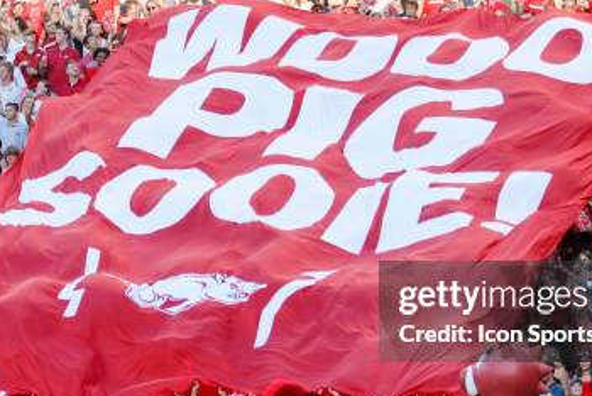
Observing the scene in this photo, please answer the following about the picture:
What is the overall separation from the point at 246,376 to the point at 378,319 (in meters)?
1.21

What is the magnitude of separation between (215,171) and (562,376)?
15.2ft

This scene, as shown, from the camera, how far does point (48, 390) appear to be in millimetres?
20868

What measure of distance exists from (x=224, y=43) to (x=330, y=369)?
5.13m

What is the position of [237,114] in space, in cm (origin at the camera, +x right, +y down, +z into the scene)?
(-56, -80, 2343)

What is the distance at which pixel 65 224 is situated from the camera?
22.8 metres

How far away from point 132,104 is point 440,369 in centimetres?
567

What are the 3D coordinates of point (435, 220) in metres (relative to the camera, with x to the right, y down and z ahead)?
(1.21, 0.20, 21.26)

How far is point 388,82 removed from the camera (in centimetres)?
2321

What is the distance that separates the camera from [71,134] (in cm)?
2374

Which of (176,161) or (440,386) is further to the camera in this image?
(176,161)

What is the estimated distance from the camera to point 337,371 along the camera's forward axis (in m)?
20.2

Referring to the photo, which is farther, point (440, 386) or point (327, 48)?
point (327, 48)

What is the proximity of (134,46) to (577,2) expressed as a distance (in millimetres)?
4474

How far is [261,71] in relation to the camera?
23810mm

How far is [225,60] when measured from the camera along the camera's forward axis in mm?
24168

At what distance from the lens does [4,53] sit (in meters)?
25.8

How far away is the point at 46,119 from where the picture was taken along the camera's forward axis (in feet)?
79.1

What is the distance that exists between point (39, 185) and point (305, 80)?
2747 millimetres

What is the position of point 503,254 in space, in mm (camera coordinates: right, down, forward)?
(1738, 475, 20508)
